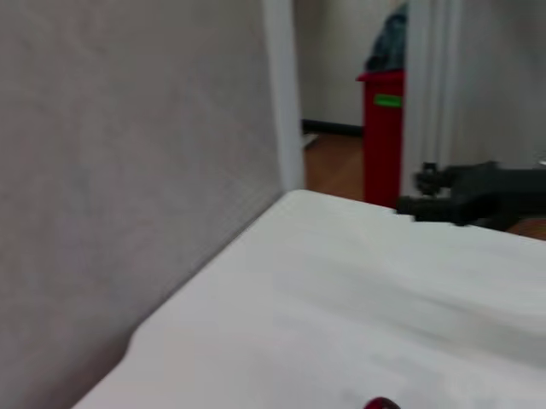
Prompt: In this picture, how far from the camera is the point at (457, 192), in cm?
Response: 49.2 cm

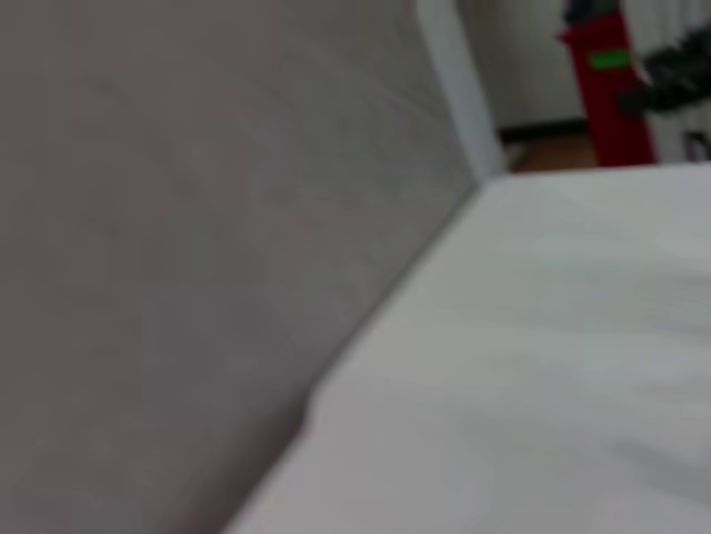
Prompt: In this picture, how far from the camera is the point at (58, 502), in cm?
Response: 47.7 cm

